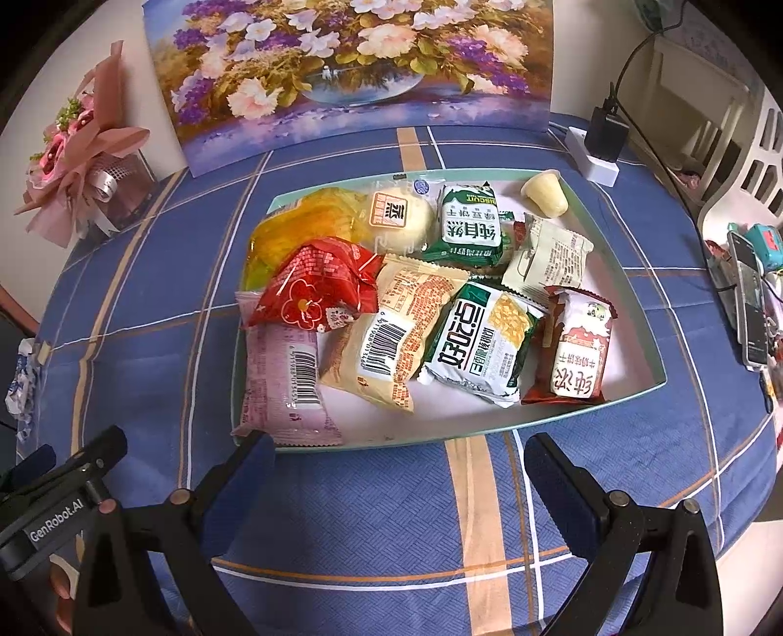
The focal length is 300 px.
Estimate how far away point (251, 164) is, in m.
0.353
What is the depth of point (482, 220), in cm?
18.6
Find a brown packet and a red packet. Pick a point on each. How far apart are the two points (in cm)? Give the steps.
Brown packet: at (379, 352), depth ≈ 16.6 cm
Red packet: at (322, 288), depth ≈ 16.3 cm
Gap in the image plane ≈ 4.8 cm
Depth gap = 16.6 − 16.3 = 0.3 cm
Total distance = √(gap in the image plane² + depth gap²) = √(4.8² + 0.3²) = 4.8 cm
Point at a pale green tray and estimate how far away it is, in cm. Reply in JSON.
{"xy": [626, 301], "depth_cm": 18.5}
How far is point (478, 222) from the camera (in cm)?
18.5
